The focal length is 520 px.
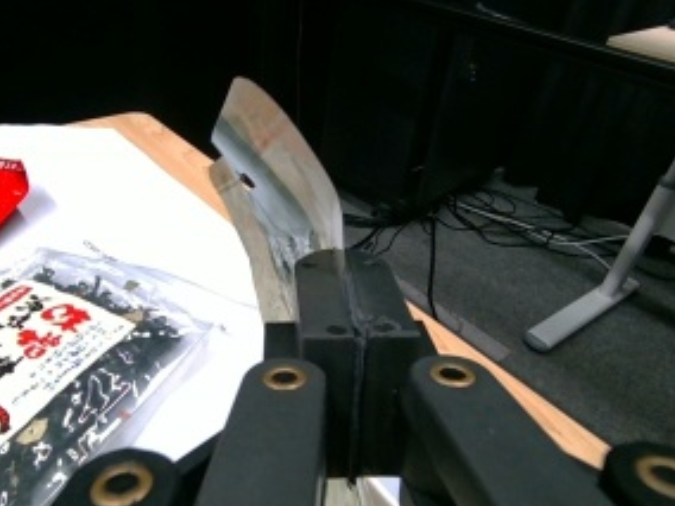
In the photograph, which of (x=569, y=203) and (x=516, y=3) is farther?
(x=569, y=203)

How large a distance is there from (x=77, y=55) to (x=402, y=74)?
34.61 inches

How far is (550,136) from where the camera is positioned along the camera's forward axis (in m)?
2.002

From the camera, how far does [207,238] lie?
1.450 feet

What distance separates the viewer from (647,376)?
4.487 feet

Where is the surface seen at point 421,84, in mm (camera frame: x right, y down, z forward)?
(235, -477, 1489)

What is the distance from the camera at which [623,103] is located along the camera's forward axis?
1.759m

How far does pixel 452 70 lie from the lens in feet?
4.784

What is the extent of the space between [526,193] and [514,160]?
0.465 feet

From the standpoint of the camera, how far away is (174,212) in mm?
468

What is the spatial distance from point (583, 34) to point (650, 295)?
893mm

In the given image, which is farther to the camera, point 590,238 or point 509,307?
point 590,238

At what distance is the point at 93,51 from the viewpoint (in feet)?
4.192

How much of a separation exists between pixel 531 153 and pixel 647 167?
394 mm

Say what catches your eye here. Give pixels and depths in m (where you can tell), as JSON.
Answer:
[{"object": "green-brown pouch", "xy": [274, 198]}, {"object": "grey metal stand", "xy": [626, 257], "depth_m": 1.494}]

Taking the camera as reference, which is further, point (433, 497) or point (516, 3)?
point (516, 3)

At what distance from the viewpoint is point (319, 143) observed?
65.14 inches

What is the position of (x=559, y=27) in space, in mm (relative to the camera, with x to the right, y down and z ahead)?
(760, -778, 1848)
